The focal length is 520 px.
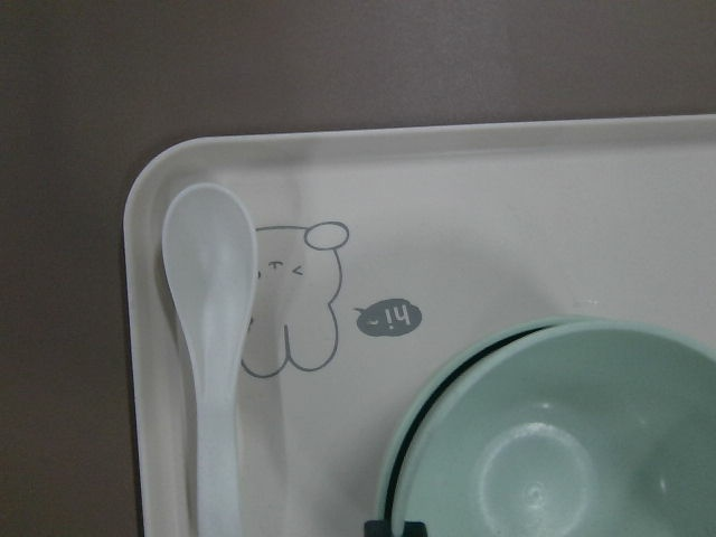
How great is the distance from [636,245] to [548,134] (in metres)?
0.067

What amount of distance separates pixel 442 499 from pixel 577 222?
13.7 cm

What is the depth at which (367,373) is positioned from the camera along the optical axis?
0.223m

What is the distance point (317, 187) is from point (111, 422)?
0.420ft

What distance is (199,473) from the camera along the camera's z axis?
19.3 cm

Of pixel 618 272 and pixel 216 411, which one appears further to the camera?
pixel 618 272

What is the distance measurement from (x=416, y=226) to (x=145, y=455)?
145mm

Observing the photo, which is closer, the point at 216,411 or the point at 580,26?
the point at 216,411

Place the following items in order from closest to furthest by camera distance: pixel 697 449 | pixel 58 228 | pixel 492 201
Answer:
pixel 697 449
pixel 58 228
pixel 492 201

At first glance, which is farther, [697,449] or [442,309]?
[442,309]

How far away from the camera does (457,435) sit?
19.5 cm

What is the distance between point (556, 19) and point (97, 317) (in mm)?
247

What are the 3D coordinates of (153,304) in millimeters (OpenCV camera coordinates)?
(-83, 14, 212)

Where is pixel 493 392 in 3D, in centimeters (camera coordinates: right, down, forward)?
(5.0, 4.4, 19.2)

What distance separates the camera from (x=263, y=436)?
21.6 cm

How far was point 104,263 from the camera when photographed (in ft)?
0.699

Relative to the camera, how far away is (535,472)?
0.205 m

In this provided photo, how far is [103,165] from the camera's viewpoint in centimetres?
21.6

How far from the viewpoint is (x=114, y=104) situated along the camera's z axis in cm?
21.9

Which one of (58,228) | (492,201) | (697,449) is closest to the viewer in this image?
(697,449)

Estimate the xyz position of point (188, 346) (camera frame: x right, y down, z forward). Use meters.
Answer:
(-0.066, 0.029, 0.201)

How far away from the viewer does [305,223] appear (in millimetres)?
224

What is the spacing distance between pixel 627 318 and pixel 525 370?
84 mm
